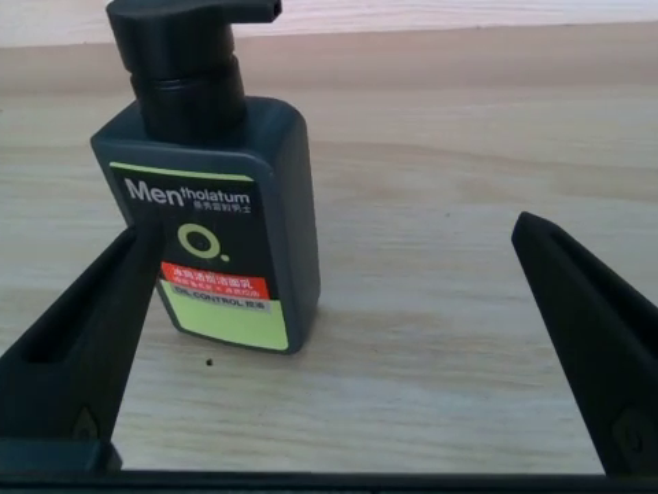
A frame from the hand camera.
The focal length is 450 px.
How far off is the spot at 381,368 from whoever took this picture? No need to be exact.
about 19 cm
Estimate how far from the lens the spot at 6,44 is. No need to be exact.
about 53 cm
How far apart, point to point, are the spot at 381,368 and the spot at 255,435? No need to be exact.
about 6 cm
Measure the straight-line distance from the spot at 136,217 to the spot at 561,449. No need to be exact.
about 17 cm
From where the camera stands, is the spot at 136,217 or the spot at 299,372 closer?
the spot at 136,217
